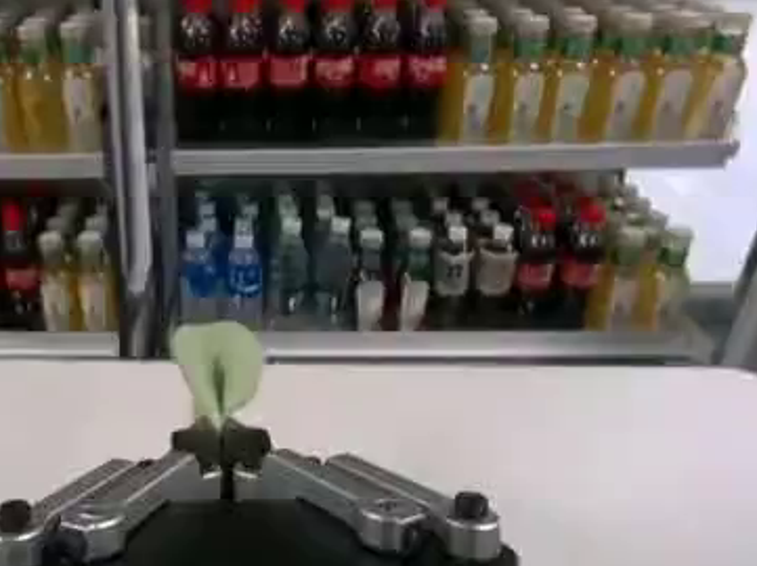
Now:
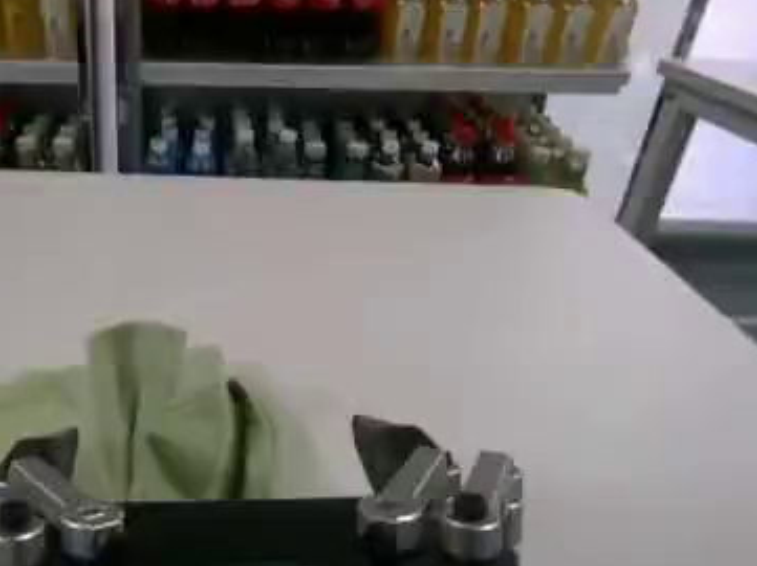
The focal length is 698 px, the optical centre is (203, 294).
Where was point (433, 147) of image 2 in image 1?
[505, 233]
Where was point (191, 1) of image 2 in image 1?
[228, 83]
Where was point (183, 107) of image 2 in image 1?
[222, 192]
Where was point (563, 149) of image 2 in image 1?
[656, 227]
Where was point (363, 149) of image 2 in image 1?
[426, 238]
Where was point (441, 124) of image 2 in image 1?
[512, 201]
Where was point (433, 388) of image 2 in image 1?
out of view
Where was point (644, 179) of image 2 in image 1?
out of view
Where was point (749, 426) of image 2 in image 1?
out of view
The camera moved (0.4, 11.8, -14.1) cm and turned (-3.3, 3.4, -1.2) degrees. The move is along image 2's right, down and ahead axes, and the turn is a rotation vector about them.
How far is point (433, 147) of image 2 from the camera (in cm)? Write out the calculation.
Same point in image 1: (505, 233)
Lens distortion: small
With the camera's turn undone = (505, 233) rotated by (3.3, -3.4, 1.2) degrees = (460, 200)
Disparity in y = 200 - 147 = 53 px
Pixels from centre = 200 - 294 = -94 px
Depth = (focal length · move down - pixels from centre · move ahead) / disparity = (698 · 11.8 - (-94) · (-14.1)) / 53 = (8236.4 - 1325.4) / 53 = 6911 / 53 = 130.4 cm
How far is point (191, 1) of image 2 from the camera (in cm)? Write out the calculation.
Same point in image 1: (228, 83)
Lens distortion: small
With the camera's turn undone = (228, 83) rotated by (3.3, -3.4, 1.2) degrees = (192, 39)
Disparity in y = 39 - 1 = 38 px
Pixels from centre = 39 - 294 = -255 px
Depth = (focal length · move down - pixels from centre · move ahead) / disparity = (698 · 11.8 - (-255) · (-14.1)) / 38 = (8236.4 - 3595.5) / 38 = 4640.9 / 38 = 122.1 cm
